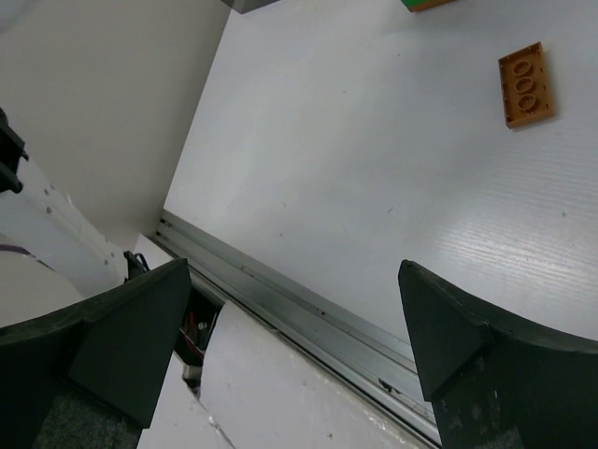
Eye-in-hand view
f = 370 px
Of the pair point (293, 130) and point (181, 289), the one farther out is point (293, 130).
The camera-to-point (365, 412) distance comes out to 32.2 cm.
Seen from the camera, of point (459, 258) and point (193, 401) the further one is point (193, 401).
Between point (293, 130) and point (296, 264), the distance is 19.0 cm.
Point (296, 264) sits 44.0 cm from the camera.
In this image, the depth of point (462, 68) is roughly 34.2 cm.
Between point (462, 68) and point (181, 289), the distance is 32.8 cm.
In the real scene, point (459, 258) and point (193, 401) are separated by 42.5 cm, point to point.
